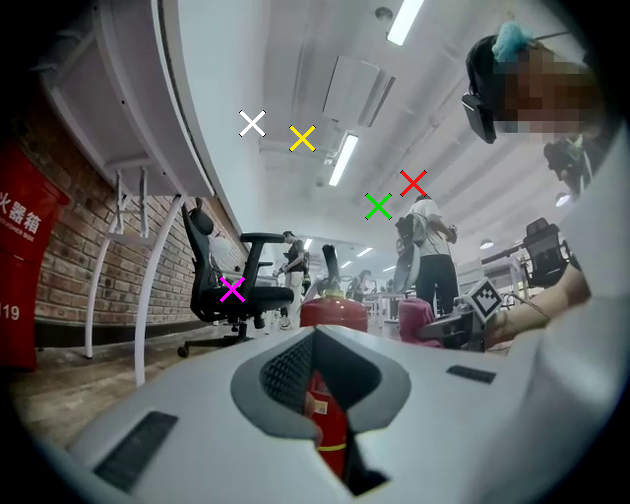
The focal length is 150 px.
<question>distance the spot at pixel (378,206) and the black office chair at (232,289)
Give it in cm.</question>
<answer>421 cm</answer>
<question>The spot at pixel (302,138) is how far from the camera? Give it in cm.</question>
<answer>234 cm</answer>
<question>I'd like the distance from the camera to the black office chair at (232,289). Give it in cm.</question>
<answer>66 cm</answer>
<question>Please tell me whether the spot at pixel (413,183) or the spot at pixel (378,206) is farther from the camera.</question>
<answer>The spot at pixel (378,206)</answer>
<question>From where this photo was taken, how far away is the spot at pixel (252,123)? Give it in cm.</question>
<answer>163 cm</answer>
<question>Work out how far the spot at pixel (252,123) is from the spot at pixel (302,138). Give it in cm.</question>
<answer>100 cm</answer>
